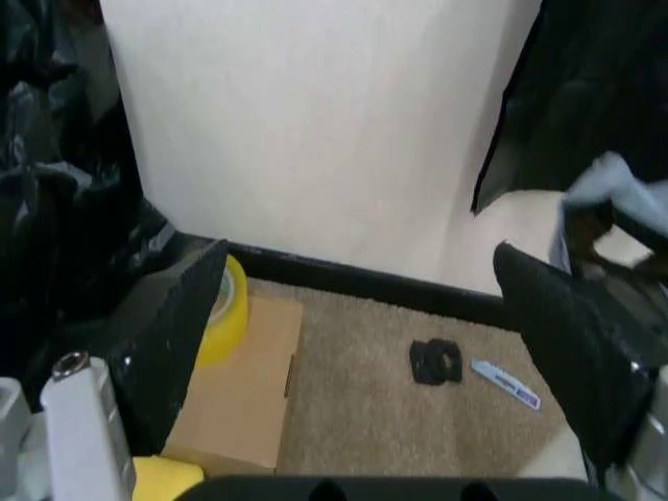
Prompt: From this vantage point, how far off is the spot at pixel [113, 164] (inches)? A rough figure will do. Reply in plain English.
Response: About 17 inches from the camera.

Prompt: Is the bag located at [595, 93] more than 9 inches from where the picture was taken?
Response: Yep

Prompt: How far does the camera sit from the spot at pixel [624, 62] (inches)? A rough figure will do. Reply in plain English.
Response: Estimated at 14 inches.

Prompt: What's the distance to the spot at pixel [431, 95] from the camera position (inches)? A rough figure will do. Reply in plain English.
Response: Estimated at 17 inches.

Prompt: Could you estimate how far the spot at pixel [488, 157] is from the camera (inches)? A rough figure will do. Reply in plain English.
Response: Its depth is about 15 inches.

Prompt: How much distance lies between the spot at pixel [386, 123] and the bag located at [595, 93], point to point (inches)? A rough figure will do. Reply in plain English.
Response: Around 9 inches.

